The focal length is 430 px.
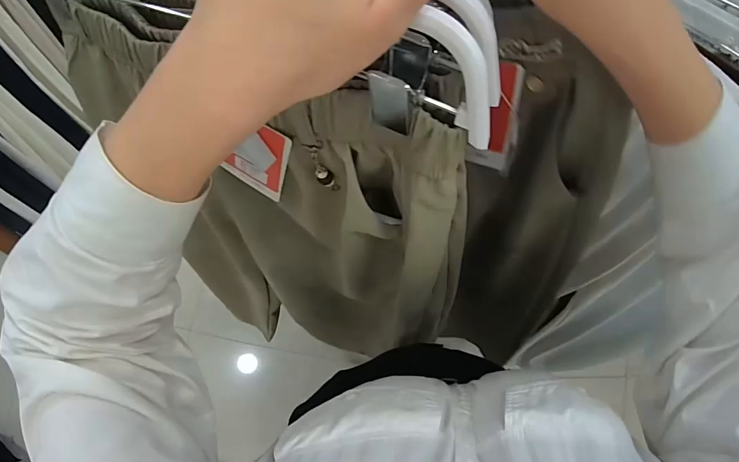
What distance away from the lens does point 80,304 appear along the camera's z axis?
182 mm

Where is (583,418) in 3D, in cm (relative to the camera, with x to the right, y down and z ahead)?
(14.0, 12.1, 23.1)

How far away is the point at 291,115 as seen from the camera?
0.739 feet

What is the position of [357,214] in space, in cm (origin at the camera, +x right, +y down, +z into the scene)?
(-0.8, -1.2, 30.1)

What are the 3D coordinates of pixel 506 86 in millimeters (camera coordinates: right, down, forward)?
(96, -95, 272)

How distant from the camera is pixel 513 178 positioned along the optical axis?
336mm

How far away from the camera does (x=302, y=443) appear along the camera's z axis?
0.251m

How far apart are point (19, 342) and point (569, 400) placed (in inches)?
13.61

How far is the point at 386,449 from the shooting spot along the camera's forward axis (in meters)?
0.240

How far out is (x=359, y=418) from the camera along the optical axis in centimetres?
25.8

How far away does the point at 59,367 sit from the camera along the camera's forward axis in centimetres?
18.6

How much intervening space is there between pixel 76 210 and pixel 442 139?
0.176 metres

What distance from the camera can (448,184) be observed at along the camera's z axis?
9.27 inches

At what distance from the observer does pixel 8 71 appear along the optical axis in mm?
904
